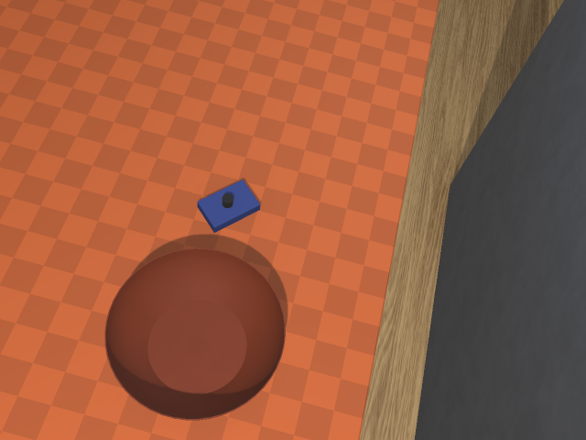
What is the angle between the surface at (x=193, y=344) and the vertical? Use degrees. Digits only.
90

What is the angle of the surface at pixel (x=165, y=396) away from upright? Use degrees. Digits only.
43

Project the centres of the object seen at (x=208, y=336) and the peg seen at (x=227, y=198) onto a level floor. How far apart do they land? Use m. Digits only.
0.185

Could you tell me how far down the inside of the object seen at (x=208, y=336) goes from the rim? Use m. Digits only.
0.057

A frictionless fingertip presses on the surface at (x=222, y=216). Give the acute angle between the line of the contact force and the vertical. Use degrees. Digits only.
1

